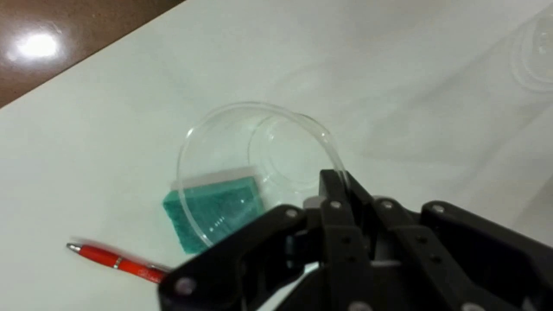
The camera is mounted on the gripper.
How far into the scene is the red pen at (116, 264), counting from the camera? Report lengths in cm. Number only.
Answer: 32.1
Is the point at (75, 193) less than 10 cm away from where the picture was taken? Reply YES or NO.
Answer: NO.
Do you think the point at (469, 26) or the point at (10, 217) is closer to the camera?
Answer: point at (469, 26)
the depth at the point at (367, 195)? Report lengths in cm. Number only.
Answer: 13.8
